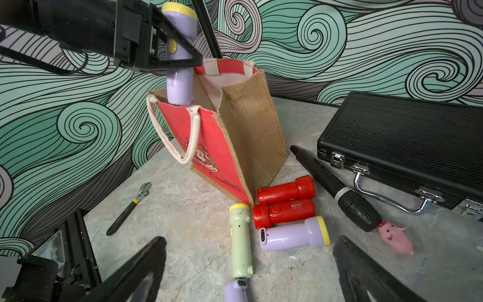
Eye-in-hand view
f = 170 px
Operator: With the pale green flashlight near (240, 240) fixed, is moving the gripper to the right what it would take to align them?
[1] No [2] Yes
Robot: [1] No
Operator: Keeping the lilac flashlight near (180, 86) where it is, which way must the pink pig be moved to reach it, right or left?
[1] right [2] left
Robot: [2] left
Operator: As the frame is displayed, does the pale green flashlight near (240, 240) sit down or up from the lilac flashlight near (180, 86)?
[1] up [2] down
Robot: [2] down
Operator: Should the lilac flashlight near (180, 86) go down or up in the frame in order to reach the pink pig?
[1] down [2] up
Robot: [1] down
